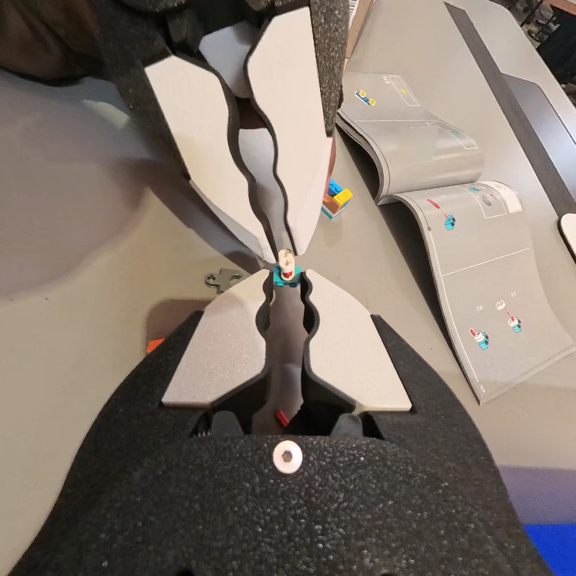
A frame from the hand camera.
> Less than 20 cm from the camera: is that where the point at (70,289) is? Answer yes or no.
Yes.
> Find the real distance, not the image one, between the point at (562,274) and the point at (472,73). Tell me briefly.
Looks like 33.2 cm.
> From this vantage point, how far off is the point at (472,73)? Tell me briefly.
The camera is 36.5 cm from the point at (472,73).
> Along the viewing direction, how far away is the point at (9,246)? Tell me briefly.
Close to 13.9 cm.
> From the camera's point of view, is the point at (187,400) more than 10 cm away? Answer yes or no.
No.
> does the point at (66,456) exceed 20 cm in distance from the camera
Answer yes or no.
No.
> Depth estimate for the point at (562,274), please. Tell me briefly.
Roughly 24.9 cm from the viewpoint.
